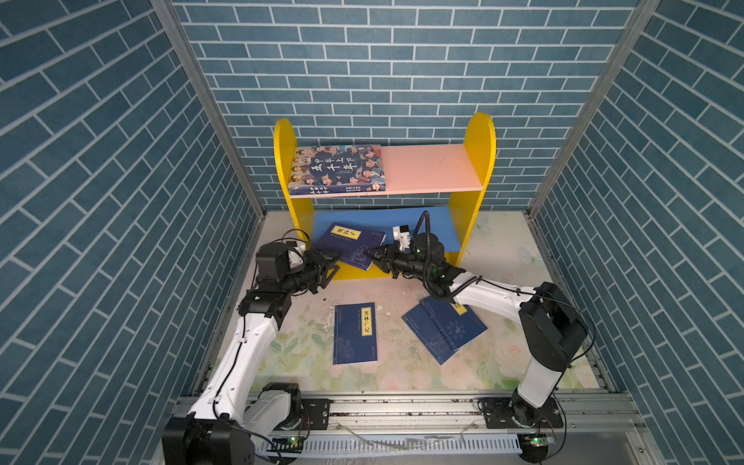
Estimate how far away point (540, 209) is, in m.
1.243
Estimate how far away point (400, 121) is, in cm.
97.1
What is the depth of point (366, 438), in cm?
72.1
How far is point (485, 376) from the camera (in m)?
0.819
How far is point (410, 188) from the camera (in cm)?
72.5
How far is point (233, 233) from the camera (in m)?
1.069
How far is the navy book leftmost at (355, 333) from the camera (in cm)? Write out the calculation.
Edge pixels: (355, 302), (355, 364)
True size ≈ 19.5 cm
Size in the image = 364 − 302 = 62 px
Focal length ≈ 290 px
Depth = focal length × true size / size in the image = 290 × 19.5 / 62 = 91.2 cm
